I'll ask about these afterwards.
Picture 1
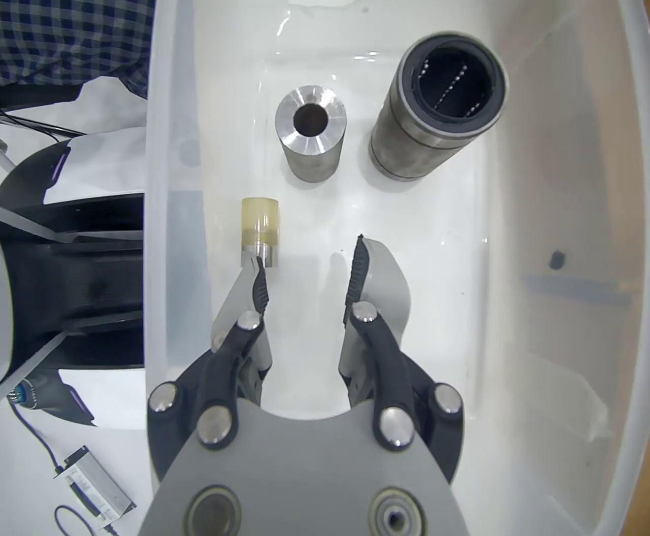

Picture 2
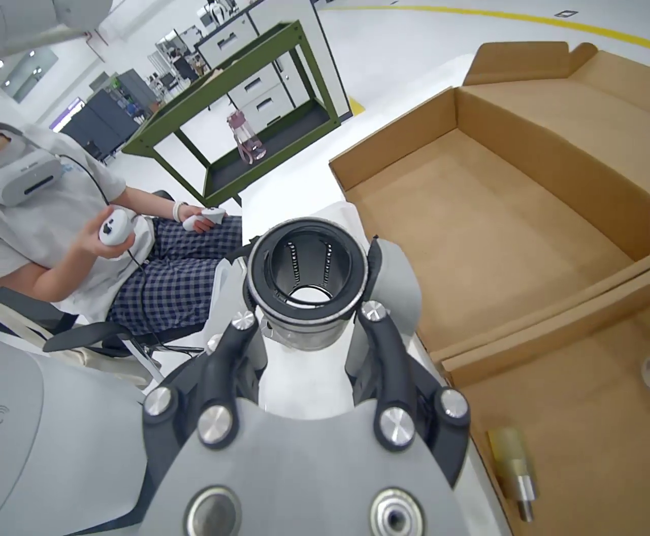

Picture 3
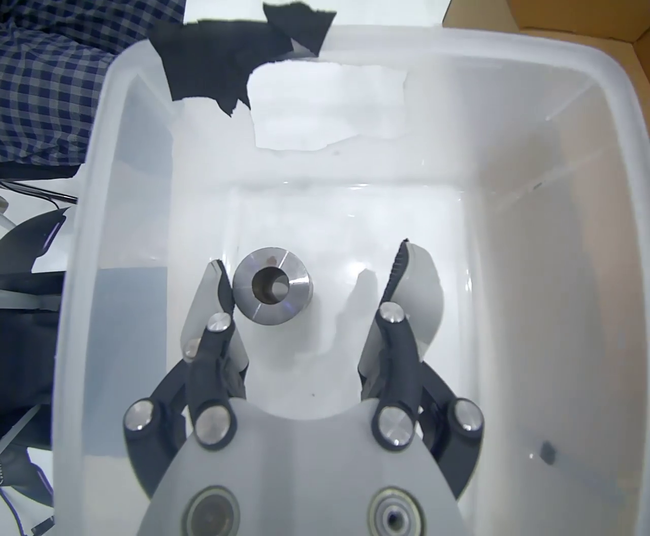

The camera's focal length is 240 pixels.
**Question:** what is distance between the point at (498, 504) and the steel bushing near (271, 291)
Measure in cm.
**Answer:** 19.4 cm.

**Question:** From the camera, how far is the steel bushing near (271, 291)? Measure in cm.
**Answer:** 12.3 cm.

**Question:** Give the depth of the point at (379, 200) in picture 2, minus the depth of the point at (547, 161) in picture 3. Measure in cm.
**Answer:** 26.9 cm.

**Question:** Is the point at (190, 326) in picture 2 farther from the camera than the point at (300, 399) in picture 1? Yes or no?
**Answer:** Yes.

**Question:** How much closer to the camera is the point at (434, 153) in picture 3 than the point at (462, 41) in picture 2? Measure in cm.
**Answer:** 158.1 cm.

